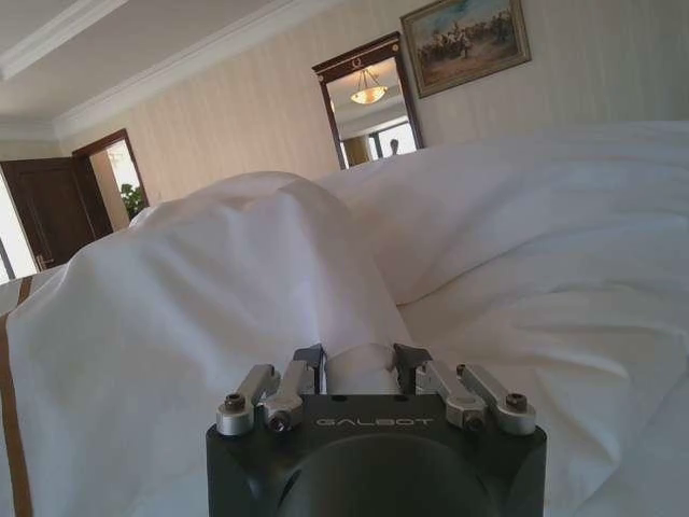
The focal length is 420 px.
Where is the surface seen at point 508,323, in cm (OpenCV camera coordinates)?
(14.1, 5.2, 35.0)

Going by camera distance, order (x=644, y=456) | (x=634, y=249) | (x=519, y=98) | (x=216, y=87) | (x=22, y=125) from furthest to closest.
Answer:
(x=22, y=125) > (x=216, y=87) > (x=519, y=98) > (x=634, y=249) > (x=644, y=456)

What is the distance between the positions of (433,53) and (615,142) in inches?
119.85

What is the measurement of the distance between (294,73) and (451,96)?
1.356 metres

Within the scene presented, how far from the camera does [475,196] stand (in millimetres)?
420

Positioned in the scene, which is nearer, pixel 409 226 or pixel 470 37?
pixel 409 226

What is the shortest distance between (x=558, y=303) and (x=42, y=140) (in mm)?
5745

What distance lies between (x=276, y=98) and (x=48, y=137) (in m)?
2.919

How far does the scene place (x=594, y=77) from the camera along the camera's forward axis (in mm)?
2782

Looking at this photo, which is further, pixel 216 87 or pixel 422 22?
pixel 216 87

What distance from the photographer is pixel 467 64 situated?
3056 mm

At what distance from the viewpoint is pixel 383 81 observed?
3.283 m

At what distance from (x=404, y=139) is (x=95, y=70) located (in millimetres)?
2877

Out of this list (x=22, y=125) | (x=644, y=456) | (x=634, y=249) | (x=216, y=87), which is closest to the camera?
(x=644, y=456)

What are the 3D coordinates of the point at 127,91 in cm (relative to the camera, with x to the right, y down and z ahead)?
(-220.4, -176.9, 436.2)

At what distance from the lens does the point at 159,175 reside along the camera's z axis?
4456 millimetres

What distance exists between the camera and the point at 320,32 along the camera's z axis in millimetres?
3437

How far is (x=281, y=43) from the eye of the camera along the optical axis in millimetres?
3586

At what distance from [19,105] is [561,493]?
532.6cm

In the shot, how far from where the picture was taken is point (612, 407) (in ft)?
0.950

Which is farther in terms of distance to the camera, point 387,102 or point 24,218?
point 24,218

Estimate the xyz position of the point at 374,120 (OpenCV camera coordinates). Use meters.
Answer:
(0.279, -1.133, 3.393)

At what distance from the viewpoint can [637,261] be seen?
1.245 feet
